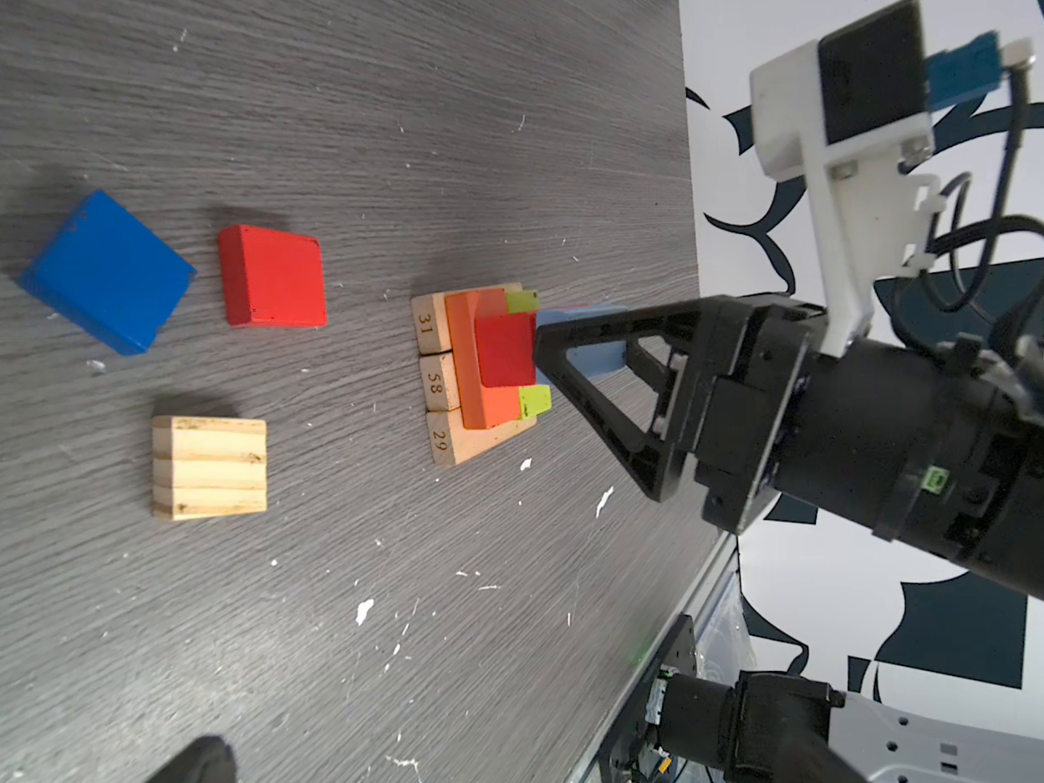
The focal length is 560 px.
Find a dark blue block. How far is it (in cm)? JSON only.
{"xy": [107, 275], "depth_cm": 14.9}
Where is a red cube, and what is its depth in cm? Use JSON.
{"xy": [274, 289], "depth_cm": 18.9}
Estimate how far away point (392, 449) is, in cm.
25.2
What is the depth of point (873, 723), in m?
0.368
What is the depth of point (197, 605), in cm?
18.3
